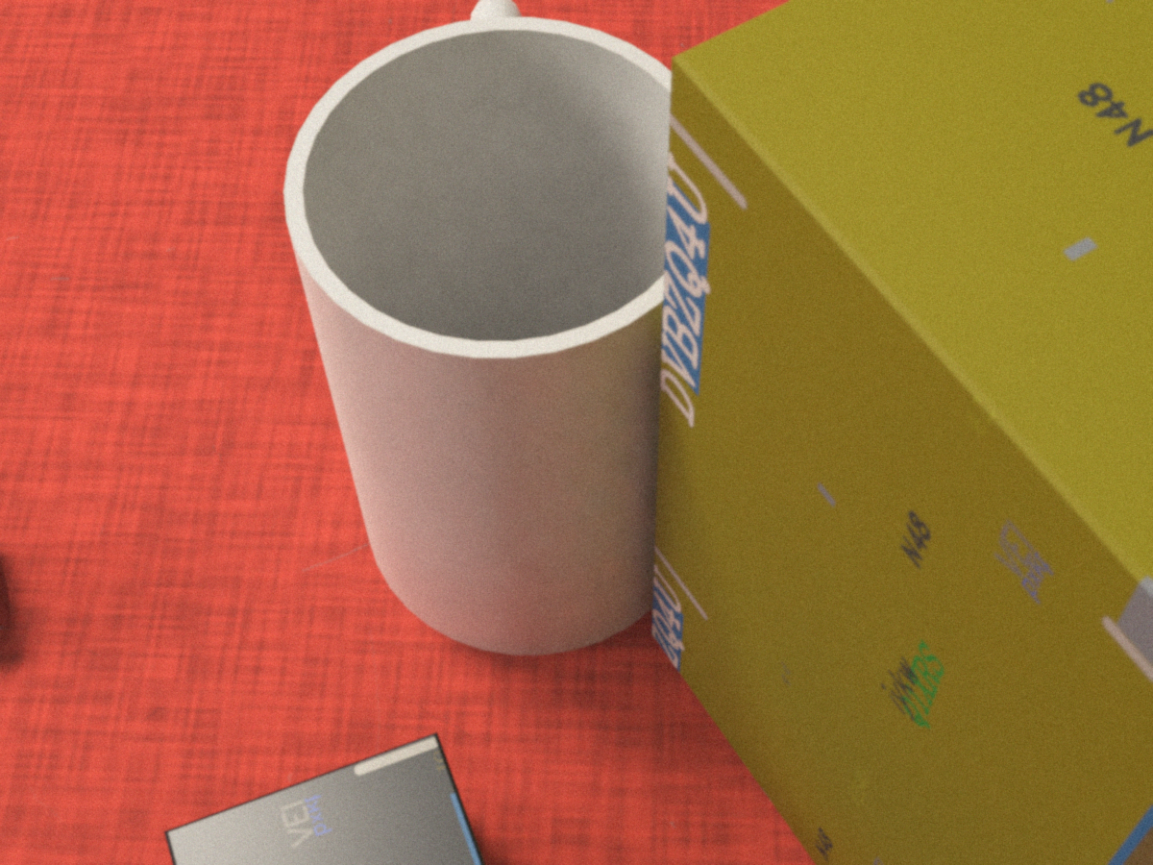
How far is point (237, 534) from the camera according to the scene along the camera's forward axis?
0.374 metres

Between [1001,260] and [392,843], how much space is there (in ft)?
0.508

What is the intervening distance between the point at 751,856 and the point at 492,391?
0.116m

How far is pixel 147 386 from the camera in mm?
394

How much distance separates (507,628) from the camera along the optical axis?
0.347m

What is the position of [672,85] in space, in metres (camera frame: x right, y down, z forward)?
(0.012, -0.044, 0.220)

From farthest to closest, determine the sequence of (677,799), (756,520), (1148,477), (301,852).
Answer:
(677,799), (301,852), (756,520), (1148,477)

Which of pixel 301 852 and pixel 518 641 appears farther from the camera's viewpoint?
pixel 518 641

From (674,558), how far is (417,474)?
0.166 ft

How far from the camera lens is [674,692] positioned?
1.156ft

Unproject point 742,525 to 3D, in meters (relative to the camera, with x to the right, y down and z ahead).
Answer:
(0.026, 0.015, 0.277)

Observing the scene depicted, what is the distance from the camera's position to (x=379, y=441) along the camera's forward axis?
11.92 inches

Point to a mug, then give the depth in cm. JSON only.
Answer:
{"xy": [496, 243], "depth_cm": 35.1}

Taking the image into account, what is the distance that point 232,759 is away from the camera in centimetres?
34.7

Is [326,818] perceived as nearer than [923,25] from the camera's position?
No

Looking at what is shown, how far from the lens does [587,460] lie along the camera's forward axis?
0.972 ft

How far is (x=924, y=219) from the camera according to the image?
201 millimetres

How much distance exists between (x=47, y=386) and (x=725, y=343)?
20.5cm
